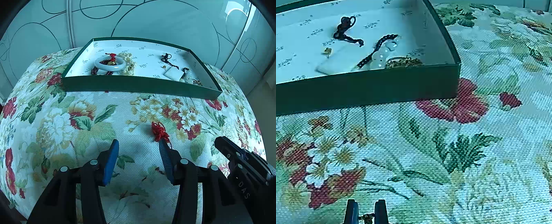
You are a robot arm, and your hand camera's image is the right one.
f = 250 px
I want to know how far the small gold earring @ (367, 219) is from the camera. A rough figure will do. about 14 cm
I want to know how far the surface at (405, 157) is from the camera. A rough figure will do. about 17 cm
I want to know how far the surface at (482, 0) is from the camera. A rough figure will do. about 42 cm
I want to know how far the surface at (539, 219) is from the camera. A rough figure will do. about 14 cm
